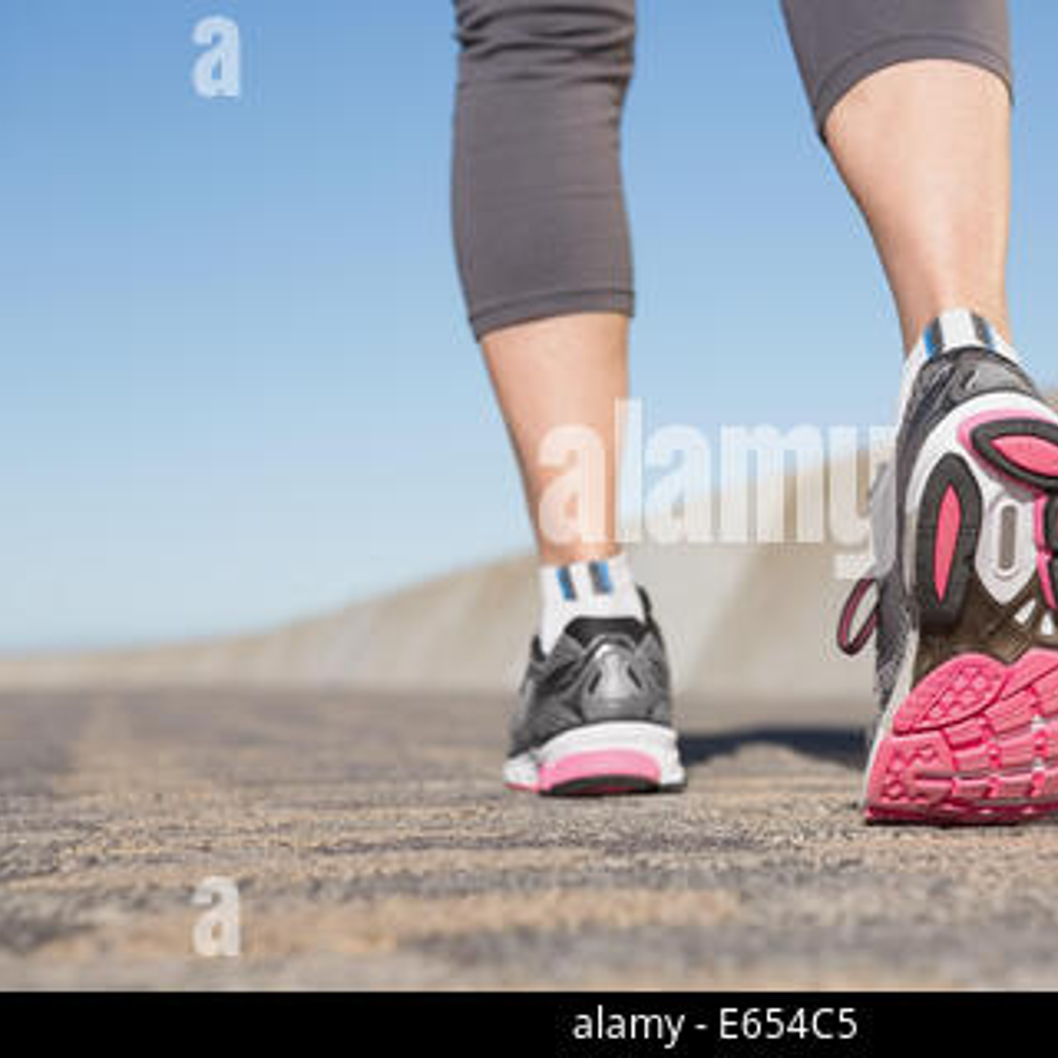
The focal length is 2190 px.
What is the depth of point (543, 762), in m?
1.253
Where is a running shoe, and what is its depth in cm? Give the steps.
Location: (976, 596)
Endpoints: (976, 319), (976, 821)
Size in pixels = 821 - 319 = 502 px
Physical size ~ 23.0 cm
Depth = focal length * physical size / size in pixels = 2190 * 23.0 / 502 = 100.3 cm
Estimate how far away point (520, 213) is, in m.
1.341
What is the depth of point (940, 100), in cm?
111.3
